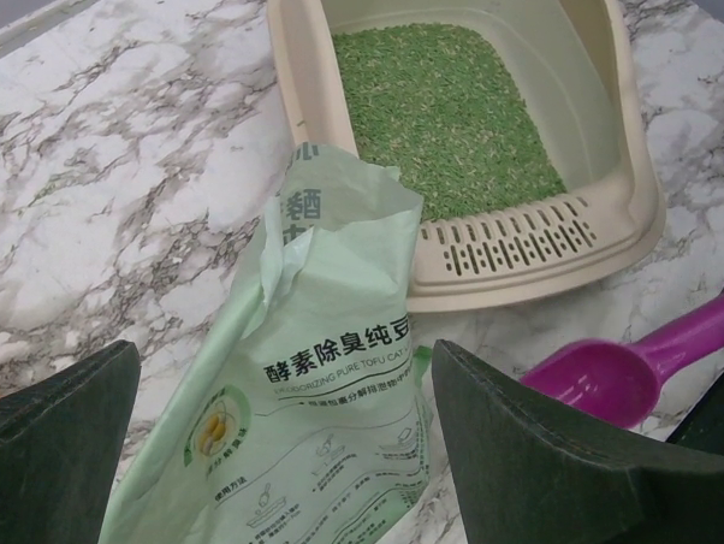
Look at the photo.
the magenta scoop fingertip range: 24.9 cm
range to the bag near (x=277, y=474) from gripper tips: 15.6 cm
